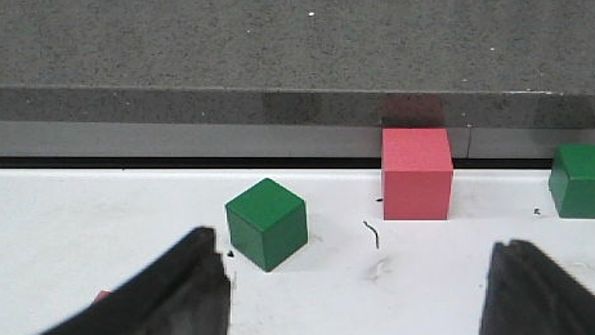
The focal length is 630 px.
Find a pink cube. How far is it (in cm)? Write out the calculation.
Location: (416, 161)
Edges: (417, 129), (417, 219)
Apparent size = 219 - 129 = 90 px
Real size ~ 8.2 cm
Distance = focal length * real size / apparent size = 630 * 8.2 / 90 = 57.4 cm
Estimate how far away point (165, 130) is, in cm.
60.5
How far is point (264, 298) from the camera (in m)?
0.504
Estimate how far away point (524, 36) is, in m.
0.654
